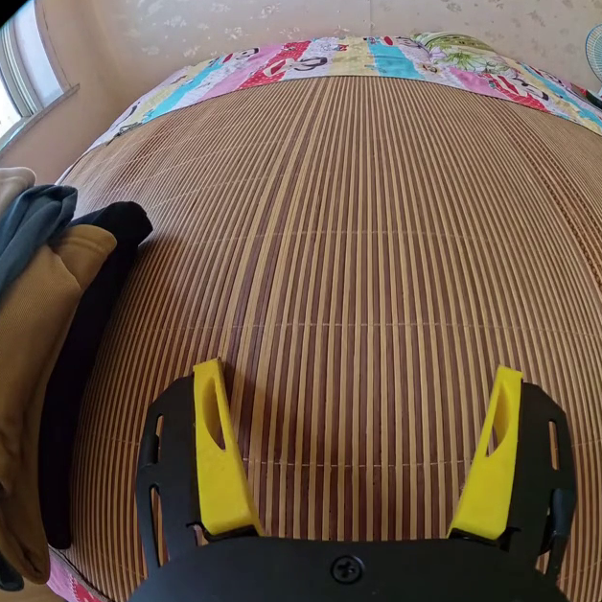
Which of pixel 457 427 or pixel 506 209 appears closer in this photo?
pixel 457 427

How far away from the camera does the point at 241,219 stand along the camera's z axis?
21.7 centimetres

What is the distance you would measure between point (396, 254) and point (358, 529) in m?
0.158

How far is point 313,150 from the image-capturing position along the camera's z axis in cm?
26.0

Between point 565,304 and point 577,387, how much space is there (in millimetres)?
60

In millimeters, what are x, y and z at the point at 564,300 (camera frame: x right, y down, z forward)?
(173, -11, 126)

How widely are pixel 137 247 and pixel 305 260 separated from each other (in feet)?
0.543

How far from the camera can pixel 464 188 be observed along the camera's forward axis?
198 millimetres

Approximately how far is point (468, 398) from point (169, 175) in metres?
0.379

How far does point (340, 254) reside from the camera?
0.574 ft

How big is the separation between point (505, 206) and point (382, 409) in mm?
199

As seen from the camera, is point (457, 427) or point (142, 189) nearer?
point (457, 427)

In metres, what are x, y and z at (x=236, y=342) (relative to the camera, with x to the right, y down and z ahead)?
(-0.038, 0.023, 0.156)

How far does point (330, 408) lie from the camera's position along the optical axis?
0.406ft

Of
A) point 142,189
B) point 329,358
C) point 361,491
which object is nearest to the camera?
point 361,491

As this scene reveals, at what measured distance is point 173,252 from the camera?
0.217 metres

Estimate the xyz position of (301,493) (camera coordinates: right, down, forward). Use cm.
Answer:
(-0.3, 8.8, 10.5)

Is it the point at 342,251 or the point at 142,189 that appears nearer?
the point at 342,251

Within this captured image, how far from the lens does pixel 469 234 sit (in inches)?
6.62

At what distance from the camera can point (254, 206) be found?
0.223 m

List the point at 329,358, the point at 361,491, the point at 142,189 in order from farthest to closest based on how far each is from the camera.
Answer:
1. the point at 142,189
2. the point at 329,358
3. the point at 361,491

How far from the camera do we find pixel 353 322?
14.7 centimetres

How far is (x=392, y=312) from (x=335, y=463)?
85mm
